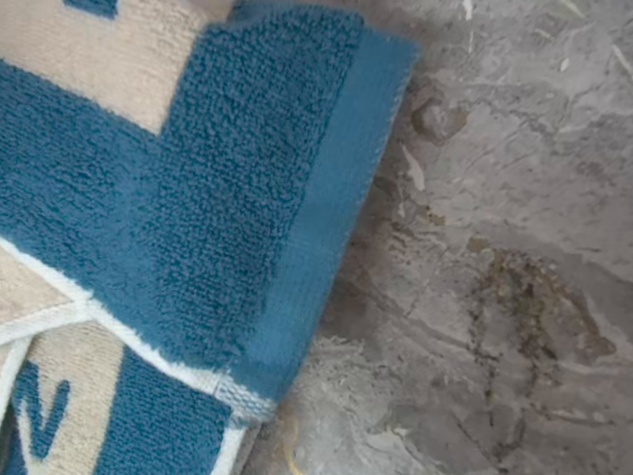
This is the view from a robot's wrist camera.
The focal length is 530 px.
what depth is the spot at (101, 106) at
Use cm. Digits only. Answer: 14
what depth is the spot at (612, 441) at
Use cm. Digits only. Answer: 13
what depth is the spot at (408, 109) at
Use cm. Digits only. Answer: 15
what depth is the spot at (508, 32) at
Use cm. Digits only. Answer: 15
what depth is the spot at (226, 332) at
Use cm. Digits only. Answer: 13
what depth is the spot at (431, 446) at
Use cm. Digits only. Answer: 14
